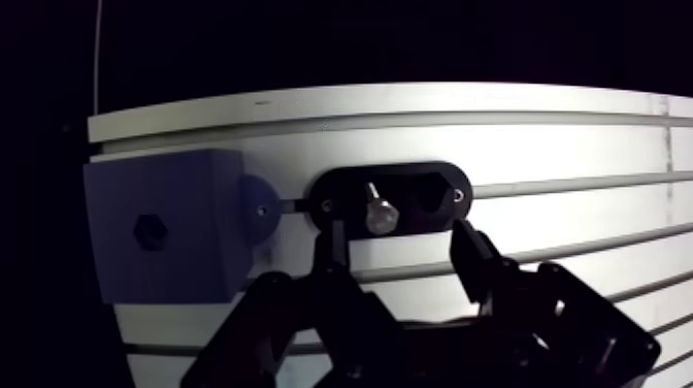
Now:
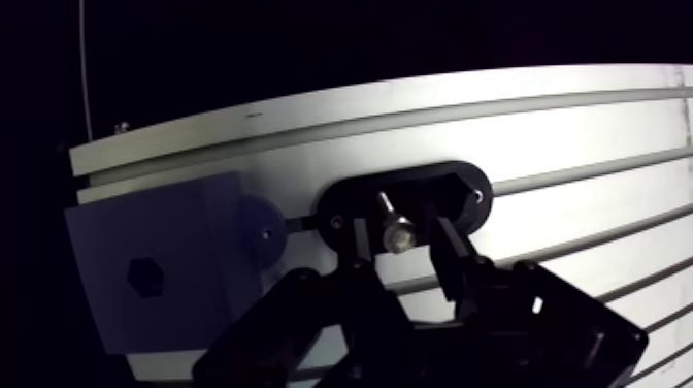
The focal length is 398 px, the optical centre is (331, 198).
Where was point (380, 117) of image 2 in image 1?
[375, 115]
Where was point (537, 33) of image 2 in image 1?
[529, 53]
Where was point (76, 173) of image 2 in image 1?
[92, 140]
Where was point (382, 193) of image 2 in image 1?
[370, 183]
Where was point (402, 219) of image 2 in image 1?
[385, 203]
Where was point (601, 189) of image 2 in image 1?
[579, 203]
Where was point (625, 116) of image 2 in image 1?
[608, 137]
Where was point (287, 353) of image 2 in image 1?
on the gripper
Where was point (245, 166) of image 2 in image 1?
[249, 148]
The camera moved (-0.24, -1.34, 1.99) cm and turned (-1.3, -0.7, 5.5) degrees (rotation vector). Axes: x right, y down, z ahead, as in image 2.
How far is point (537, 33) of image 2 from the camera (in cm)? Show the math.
Match in image 1: (529, 53)
Lens distortion: too large to triangulate
Depth by eye ≈ 22.0 cm
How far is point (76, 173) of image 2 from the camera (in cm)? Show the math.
Match in image 1: (92, 140)
Lens distortion: too large to triangulate
Depth by eye ≈ 22.2 cm
